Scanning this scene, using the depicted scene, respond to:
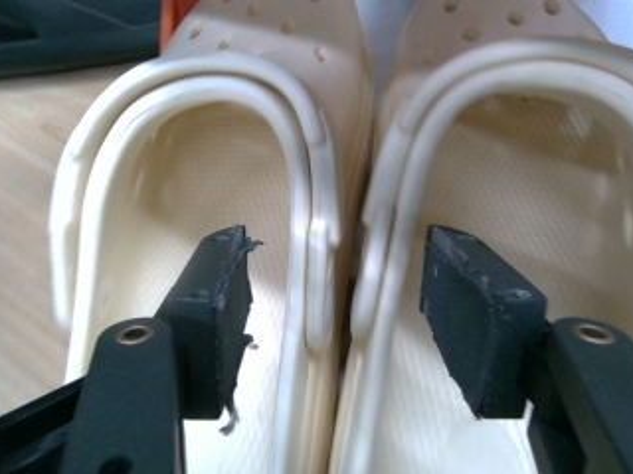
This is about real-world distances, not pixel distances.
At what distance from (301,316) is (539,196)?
91mm

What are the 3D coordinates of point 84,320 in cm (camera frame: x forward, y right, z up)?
(15.3, -8.5, -3.1)

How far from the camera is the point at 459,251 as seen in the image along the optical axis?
3.56 inches

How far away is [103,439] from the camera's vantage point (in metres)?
0.05

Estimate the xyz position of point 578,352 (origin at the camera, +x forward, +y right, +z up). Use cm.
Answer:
(6.3, 3.8, -1.7)

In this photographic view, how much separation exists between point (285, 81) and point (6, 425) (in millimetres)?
105

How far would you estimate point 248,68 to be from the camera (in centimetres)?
12.5

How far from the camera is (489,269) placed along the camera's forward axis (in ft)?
0.27

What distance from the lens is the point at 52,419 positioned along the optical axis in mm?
62

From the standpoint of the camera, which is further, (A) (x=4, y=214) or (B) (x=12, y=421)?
(A) (x=4, y=214)

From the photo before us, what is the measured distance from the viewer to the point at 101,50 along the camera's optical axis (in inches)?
10.98

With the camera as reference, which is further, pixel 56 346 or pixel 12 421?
pixel 56 346

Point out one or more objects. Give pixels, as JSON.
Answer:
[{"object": "cream clogs", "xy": [202, 178]}]

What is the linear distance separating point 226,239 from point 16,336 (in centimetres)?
17.1

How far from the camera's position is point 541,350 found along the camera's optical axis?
0.07 metres

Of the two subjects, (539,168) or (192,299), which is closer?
(192,299)

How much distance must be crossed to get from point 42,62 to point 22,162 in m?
0.08

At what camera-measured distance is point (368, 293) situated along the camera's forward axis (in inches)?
5.02
